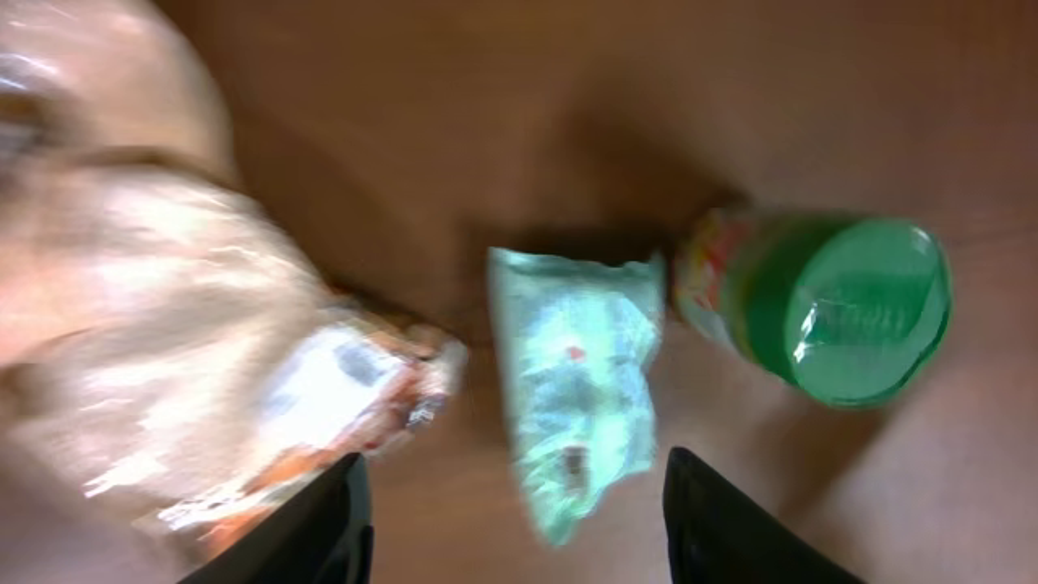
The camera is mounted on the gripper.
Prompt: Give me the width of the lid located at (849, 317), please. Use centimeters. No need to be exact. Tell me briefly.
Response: Just about 7 centimetres.

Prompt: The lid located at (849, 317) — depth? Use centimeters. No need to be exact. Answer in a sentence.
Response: The lid located at (849, 317) sits about 17 centimetres away.

